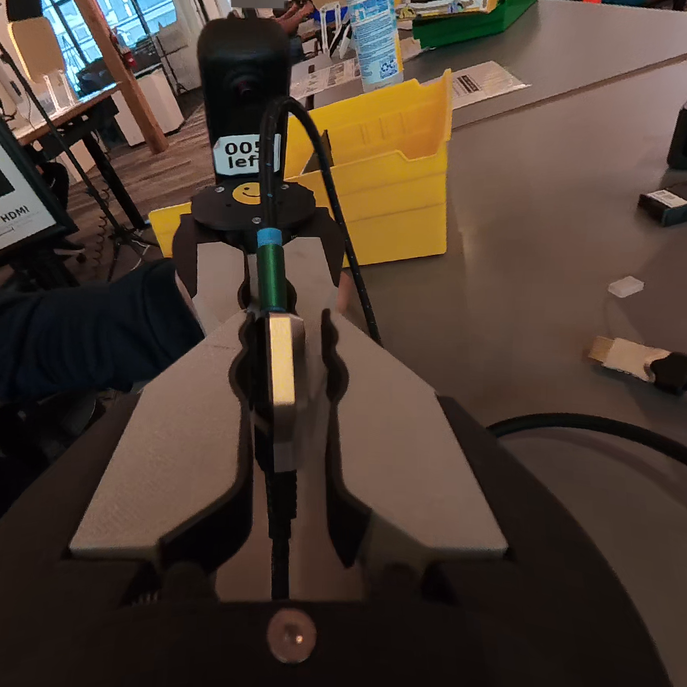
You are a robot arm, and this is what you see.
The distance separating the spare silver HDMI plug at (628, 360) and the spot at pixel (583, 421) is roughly 5.0 cm.
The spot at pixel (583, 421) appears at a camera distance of 23.2 cm.
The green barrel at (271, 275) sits 15.3 cm from the camera.
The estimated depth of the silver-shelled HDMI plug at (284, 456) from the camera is 13.4 cm.
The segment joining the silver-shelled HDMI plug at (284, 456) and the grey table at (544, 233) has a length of 33.5 cm.
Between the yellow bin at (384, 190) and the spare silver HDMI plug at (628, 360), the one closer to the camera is the spare silver HDMI plug.
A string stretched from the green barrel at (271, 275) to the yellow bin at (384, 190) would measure 22.5 cm.
